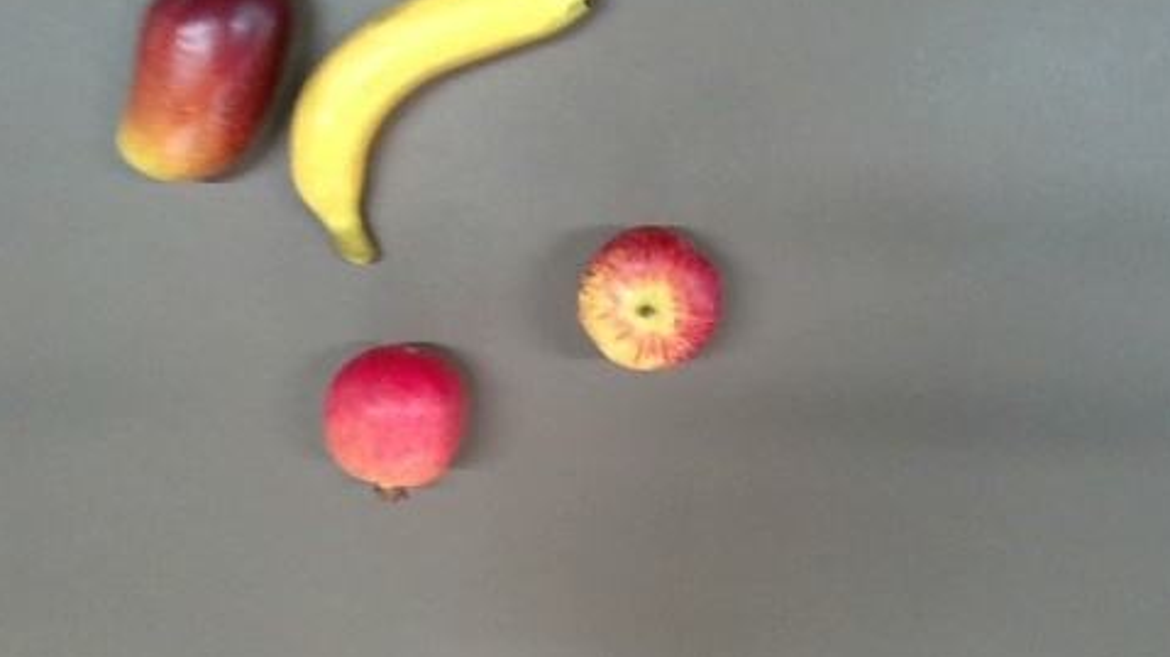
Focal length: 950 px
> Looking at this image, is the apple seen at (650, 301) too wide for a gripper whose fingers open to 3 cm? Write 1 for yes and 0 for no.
1
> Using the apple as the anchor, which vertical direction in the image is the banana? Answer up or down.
up
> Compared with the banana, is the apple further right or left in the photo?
right
